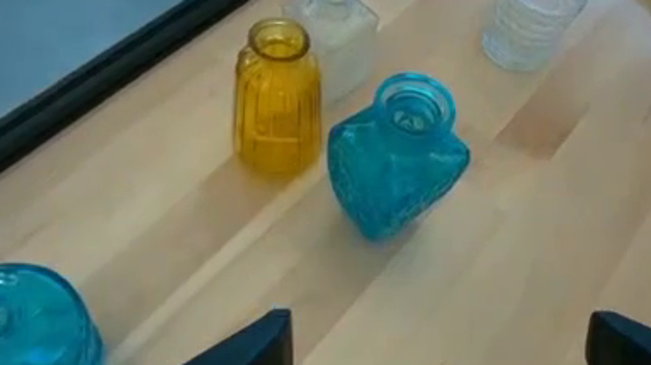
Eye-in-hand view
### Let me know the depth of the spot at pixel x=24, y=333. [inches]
10.6 in, roughly.

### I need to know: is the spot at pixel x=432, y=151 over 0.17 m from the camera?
yes

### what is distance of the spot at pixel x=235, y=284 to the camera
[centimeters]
About 37.9 cm from the camera.

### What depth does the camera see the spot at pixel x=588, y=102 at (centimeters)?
Its depth is about 49.4 cm.

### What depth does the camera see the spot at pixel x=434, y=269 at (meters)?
0.397 m, roughly.

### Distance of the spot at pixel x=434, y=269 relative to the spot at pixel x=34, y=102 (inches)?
12.0 in

